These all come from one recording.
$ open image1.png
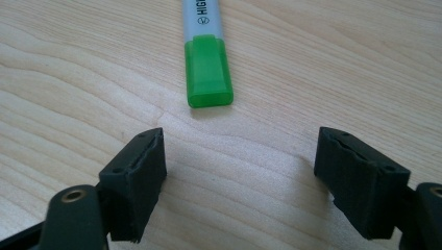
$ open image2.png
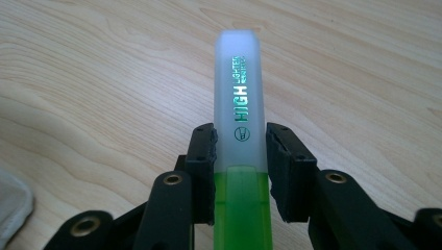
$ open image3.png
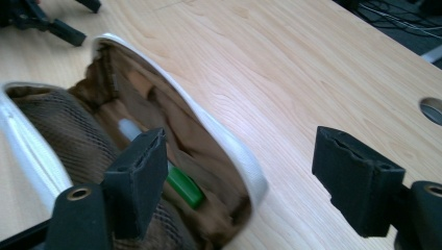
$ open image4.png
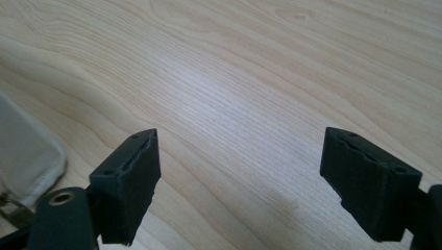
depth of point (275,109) 16.1 centimeters
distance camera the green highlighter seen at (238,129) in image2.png 8.7 centimeters
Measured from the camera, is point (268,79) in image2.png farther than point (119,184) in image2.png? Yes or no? yes
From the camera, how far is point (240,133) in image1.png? 11.9 centimeters
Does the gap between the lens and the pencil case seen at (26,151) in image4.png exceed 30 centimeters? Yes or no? no
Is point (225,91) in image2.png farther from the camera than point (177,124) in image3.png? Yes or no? no
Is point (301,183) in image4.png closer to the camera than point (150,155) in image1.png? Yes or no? no
